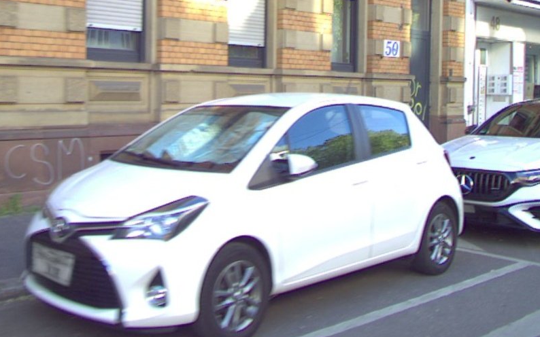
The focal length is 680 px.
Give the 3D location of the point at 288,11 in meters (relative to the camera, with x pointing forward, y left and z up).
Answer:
(10.75, -0.29, 2.41)

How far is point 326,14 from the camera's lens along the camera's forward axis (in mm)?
11438

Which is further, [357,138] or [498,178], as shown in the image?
[498,178]

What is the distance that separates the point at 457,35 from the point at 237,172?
11421mm

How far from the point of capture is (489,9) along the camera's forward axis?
15407mm

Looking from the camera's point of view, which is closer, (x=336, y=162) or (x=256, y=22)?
(x=336, y=162)

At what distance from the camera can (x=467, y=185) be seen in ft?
25.1

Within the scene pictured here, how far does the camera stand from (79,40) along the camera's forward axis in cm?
803

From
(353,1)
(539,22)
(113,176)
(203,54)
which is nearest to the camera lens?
(113,176)

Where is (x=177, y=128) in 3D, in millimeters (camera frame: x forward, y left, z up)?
(5208, 718, 303)

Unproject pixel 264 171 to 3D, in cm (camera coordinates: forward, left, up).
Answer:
(443, 4, -2)

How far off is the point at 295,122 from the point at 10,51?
4217 mm

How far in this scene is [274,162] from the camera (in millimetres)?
4563

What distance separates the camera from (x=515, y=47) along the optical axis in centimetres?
1658

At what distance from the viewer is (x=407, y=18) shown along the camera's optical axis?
43.2 feet

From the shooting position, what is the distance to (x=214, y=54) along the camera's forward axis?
9.68 metres

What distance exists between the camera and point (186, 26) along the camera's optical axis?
30.4 feet

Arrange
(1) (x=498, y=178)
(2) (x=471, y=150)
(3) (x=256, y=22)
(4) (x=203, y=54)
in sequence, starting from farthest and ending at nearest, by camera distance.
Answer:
(3) (x=256, y=22)
(4) (x=203, y=54)
(2) (x=471, y=150)
(1) (x=498, y=178)

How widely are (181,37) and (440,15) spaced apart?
716 cm

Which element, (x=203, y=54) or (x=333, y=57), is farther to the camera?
(x=333, y=57)

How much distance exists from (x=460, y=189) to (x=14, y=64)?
4885mm

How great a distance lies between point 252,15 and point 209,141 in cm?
610

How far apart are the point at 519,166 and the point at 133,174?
4.46m
